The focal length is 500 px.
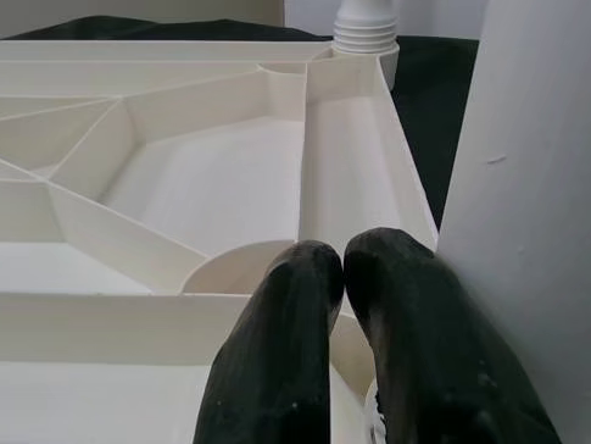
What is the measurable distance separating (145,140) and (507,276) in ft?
0.949

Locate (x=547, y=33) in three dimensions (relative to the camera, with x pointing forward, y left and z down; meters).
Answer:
(0.063, -0.034, -0.025)

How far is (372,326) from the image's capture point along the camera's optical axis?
0.274 ft

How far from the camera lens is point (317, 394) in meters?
0.062

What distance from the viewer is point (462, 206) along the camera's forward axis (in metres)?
0.081

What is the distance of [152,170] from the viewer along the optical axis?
11.60 inches

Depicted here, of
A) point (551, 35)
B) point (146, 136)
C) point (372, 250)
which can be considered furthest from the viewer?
point (146, 136)

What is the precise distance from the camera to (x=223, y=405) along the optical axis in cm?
6.4

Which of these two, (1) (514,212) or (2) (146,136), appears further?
(2) (146,136)

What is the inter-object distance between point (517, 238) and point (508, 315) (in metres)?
0.013

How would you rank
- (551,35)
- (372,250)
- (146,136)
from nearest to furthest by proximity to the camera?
1. (551,35)
2. (372,250)
3. (146,136)

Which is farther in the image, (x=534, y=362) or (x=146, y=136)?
(x=146, y=136)

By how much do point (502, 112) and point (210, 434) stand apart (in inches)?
2.37

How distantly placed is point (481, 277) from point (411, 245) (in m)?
0.013

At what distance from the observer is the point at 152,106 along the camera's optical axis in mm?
319

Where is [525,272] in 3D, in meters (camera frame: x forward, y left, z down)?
(0.075, -0.036, 0.008)

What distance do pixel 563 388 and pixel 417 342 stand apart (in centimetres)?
3.5

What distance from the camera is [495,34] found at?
0.070 meters

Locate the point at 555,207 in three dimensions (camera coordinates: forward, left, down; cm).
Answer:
(7.0, -3.7, -0.2)

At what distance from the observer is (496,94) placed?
72 millimetres

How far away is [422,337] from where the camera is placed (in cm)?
6.6

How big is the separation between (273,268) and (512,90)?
47 millimetres

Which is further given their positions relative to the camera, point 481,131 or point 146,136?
point 146,136
